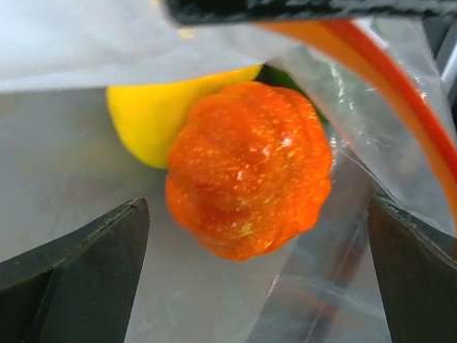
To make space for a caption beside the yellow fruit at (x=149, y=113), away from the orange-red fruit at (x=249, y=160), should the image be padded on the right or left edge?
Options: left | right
left
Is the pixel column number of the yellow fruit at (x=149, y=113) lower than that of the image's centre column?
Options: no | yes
yes
